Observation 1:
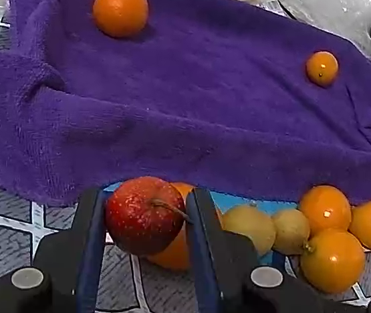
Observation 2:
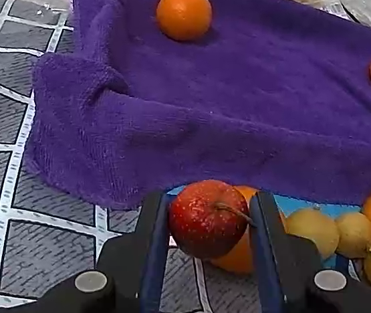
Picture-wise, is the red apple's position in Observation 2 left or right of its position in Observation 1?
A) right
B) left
A
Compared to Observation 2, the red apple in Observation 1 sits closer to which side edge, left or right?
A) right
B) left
B
